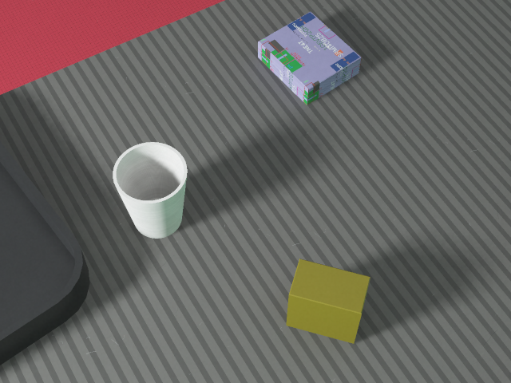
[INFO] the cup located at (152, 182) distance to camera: 85cm.
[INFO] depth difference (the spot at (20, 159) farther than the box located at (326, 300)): 16cm.
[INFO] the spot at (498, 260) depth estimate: 84cm.
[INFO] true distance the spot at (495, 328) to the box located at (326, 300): 18cm.
